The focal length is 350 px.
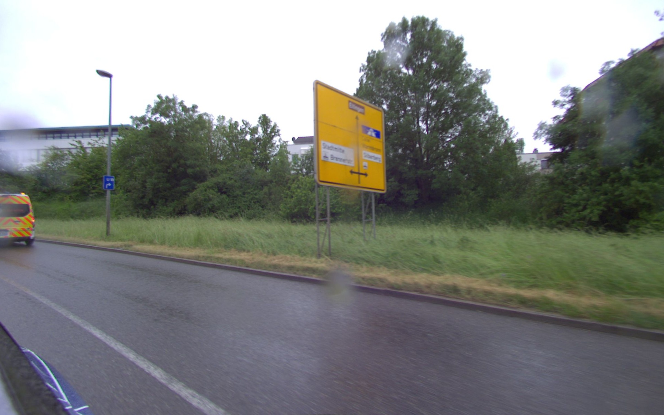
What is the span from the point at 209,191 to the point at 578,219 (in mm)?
23300

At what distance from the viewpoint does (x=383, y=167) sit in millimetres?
10217

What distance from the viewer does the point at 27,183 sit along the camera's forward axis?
39.5m

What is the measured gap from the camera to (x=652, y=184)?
13.4 m

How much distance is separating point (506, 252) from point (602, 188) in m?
13.6

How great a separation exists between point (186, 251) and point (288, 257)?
183 inches

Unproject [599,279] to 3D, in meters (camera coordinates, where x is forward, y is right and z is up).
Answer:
(5.14, 4.06, -1.06)

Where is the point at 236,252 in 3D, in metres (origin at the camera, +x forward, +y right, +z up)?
(10.15, -2.66, -1.34)

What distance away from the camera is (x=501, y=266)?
6.03 m

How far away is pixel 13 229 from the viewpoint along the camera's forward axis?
46.9ft

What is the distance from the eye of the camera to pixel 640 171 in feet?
45.5

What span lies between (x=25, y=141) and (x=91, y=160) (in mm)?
37058

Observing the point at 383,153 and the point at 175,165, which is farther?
the point at 175,165

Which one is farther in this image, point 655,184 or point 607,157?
point 607,157

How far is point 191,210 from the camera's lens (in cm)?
2571

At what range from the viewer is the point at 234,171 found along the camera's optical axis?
33.6 metres

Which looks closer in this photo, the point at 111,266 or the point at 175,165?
the point at 111,266

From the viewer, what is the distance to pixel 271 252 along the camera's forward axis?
31.2 ft

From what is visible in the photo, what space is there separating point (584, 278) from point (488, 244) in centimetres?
265

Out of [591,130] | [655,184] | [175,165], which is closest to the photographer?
[655,184]

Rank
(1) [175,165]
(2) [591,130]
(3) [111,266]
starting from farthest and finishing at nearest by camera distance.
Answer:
1. (1) [175,165]
2. (2) [591,130]
3. (3) [111,266]

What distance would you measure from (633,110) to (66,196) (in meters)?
47.4

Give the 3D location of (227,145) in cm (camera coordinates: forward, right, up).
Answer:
(4336, -1252, 747)
